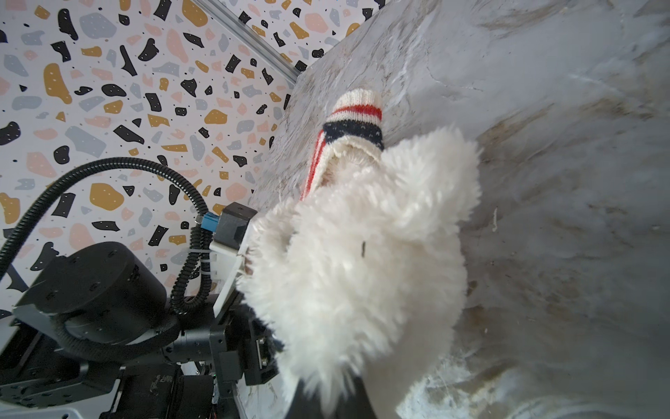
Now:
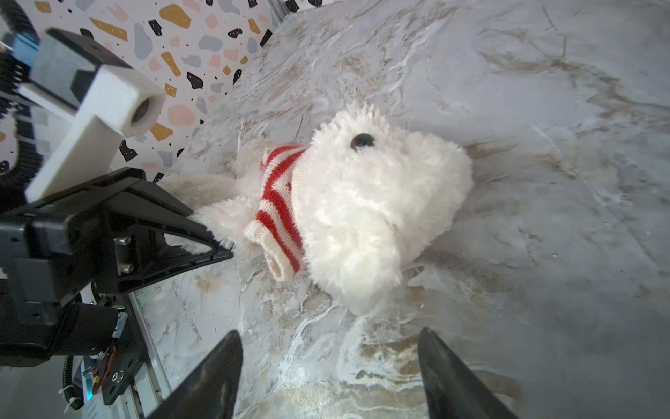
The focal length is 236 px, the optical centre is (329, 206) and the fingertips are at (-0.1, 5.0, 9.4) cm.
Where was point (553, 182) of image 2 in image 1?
[621, 131]
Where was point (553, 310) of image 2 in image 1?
out of view
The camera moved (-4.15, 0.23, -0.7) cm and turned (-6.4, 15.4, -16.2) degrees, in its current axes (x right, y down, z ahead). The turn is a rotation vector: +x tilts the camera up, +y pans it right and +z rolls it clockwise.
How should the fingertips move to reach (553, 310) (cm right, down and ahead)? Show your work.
Match in image 1: out of view, so can't triangulate
Depth by eye ≈ 16.3 cm
Right of the camera ≈ 15.5 cm
Down from the camera ≈ 6.8 cm
From the fingertips = (right, down, depth) − fingertips = (15.5, 6.8, 16.3) − (-0.1, 5.0, 9.4) = (15.6, 1.8, 6.9) cm
Is that point where the fingertips would close? no
